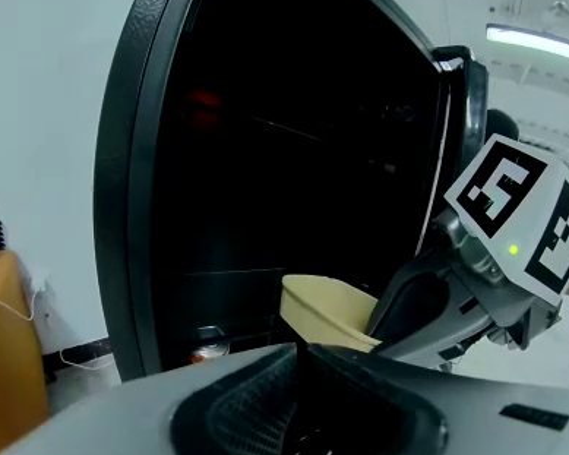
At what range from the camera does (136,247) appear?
4.84 inches

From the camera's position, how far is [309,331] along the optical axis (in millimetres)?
195

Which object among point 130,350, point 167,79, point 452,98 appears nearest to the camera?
point 167,79

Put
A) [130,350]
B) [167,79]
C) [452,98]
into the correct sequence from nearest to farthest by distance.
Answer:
[167,79] < [130,350] < [452,98]

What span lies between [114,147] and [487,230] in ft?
0.728

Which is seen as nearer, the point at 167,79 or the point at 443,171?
the point at 167,79

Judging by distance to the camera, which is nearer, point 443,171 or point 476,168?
point 476,168

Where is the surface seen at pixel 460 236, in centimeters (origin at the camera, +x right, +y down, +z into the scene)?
(12.5, 0.5, 13.1)

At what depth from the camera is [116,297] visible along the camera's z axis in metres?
0.121

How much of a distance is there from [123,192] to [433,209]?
0.347m

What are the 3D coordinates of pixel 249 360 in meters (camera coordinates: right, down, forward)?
(-0.015, 0.055, 0.083)

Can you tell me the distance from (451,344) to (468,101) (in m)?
0.311

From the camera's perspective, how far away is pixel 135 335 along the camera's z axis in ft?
0.433

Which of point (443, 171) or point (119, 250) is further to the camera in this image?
point (443, 171)

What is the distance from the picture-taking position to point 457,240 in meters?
0.133

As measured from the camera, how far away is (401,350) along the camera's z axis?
0.131m

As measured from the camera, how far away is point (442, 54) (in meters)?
0.226

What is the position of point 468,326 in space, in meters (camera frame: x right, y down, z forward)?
(0.117, 0.063, 0.106)

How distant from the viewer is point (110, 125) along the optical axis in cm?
10.0

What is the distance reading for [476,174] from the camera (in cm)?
12.6

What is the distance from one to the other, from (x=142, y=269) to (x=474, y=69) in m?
0.445

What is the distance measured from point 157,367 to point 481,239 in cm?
24.8
